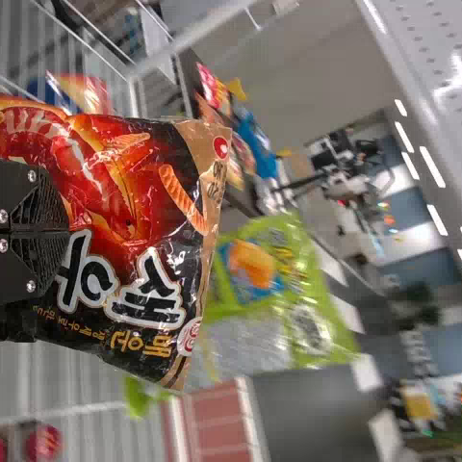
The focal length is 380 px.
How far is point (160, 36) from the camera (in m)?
2.233
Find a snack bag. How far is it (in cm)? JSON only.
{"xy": [269, 291], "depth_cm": 36.6}
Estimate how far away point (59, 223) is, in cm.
16.1
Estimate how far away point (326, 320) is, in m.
0.362
